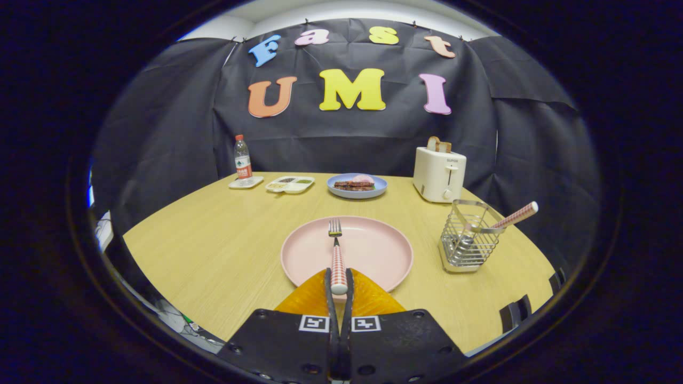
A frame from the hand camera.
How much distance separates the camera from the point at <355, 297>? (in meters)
That's 0.092 meters.

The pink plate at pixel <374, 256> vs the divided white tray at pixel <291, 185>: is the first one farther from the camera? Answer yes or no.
no

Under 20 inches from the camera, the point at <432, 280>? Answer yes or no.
yes

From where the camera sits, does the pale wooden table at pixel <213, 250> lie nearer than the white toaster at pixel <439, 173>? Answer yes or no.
yes

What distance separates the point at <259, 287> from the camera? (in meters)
It's roughly 0.186 meters from the lens.

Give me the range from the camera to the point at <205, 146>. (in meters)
About 0.704 meters from the camera.

